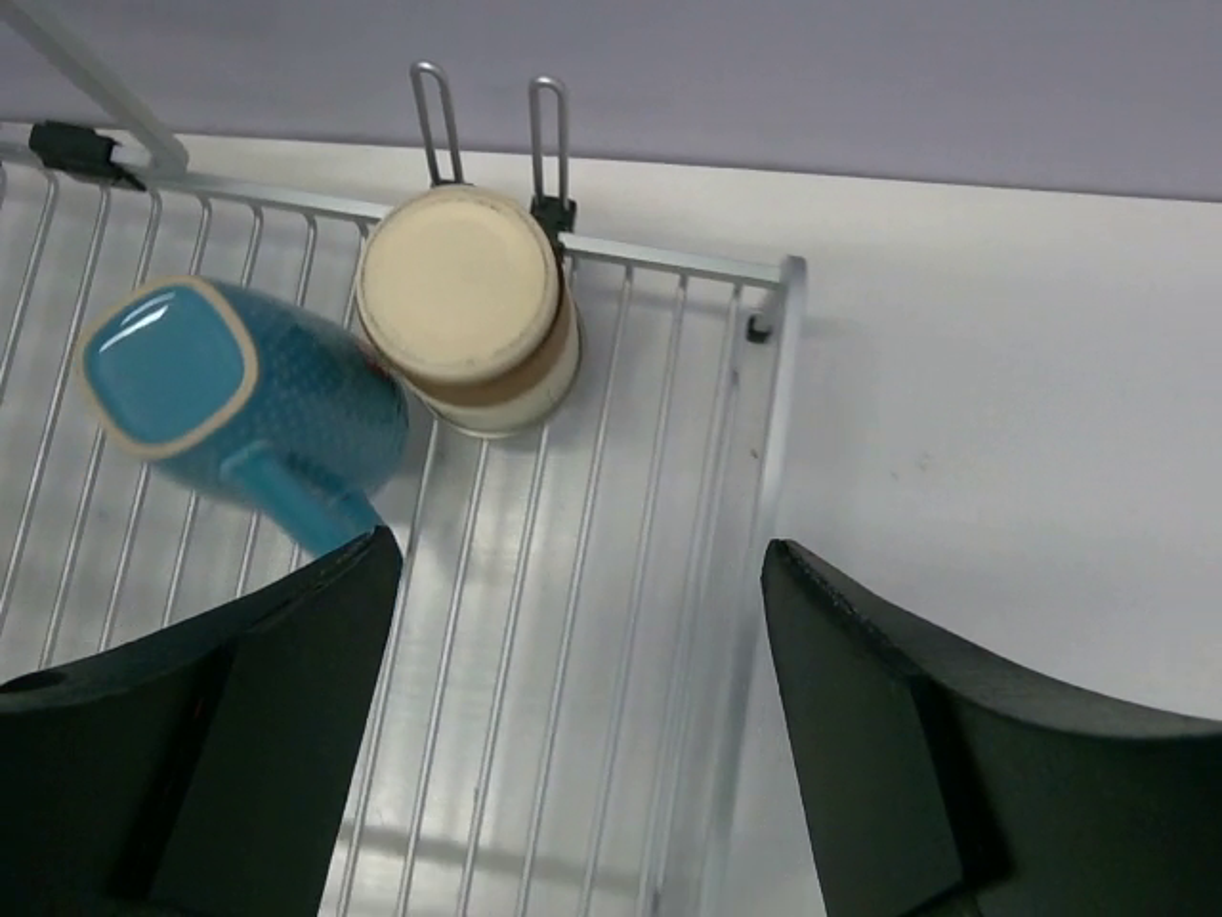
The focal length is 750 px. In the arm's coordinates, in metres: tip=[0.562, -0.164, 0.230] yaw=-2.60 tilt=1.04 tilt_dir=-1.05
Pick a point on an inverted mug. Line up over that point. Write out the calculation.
Inverted mug: at (241, 394)
Going straight down, the gripper lands at: (579, 571)
Gap right in the picture ~ -0.097 m
Gap up in the picture ~ 0.046 m
Picture right, in the arm's axes = (cos(yaw), sin(yaw)) = (cos(-2.60), sin(-2.60)) = (-0.857, -0.516)
Picture up, in the arm's axes = (-sin(yaw), cos(yaw)) = (0.516, -0.857)
Move = gap right * picture right + gap up * picture up = -0.097 * (-0.857, -0.516) + 0.046 * (0.516, -0.857) = (0.107, 0.011) m
Goal = tip + move = (0.562, -0.164) + (0.107, 0.011) = (0.669, -0.153) m
Distance to move = sqrt(0.107**2 + 0.011**2) = 0.108 m
Lined up before the move (within 0.02 m)? 0.108 >= 0.02, so no
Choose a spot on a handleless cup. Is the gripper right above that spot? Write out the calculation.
Handleless cup: at (468, 306)
Going straight down, the gripper lands at: (579, 571)
Gap right in the picture ~ -0.036 m
Gap up in the picture ~ 0.079 m
Picture right, in the arm's axes = (cos(yaw), sin(yaw)) = (cos(-2.60), sin(-2.60)) = (-0.857, -0.516)
Picture up, in the arm's axes = (-sin(yaw), cos(yaw)) = (0.516, -0.857)
Move = gap right * picture right + gap up * picture up = -0.036 * (-0.857, -0.516) + 0.079 * (0.516, -0.857) = (0.072, -0.049) m
Goal = tip + move = (0.562, -0.164) + (0.072, -0.049) = (0.634, -0.213) m
Distance to move = sqrt(0.072**2 + (-0.049)**2) = 0.087 m
Lined up (within 0.02 m)? 0.087 >= 0.02, so no
